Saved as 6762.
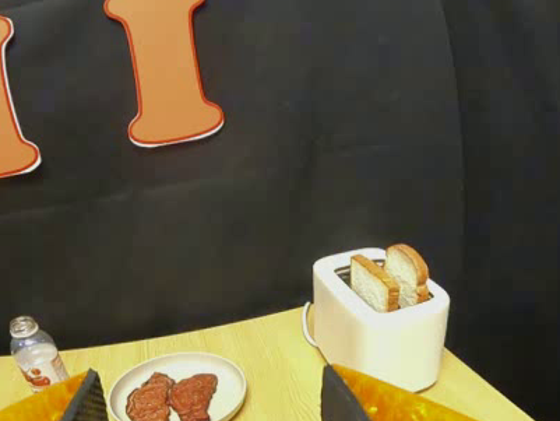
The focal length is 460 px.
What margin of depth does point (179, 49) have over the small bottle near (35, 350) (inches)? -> 7.3
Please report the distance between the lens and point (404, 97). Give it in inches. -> 32.2
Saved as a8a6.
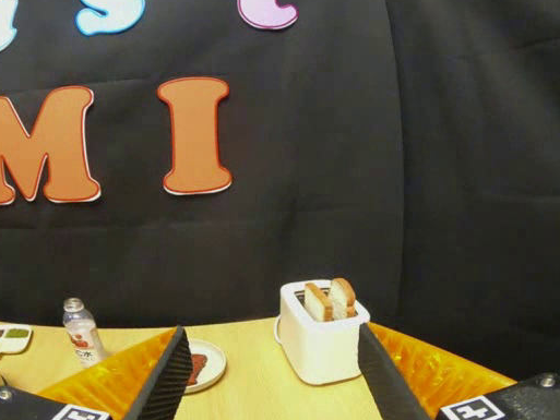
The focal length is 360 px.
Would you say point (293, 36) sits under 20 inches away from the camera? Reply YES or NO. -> NO
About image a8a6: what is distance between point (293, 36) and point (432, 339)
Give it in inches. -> 38.8
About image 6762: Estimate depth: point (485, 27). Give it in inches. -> 27.9
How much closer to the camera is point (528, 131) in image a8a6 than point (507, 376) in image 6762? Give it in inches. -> 9.7
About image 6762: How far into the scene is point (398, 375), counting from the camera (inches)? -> 19.6
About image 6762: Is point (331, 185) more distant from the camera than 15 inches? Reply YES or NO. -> YES
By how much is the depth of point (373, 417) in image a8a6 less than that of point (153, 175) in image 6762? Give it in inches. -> 11.3
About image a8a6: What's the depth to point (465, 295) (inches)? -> 29.3
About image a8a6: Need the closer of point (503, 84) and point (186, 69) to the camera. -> point (503, 84)
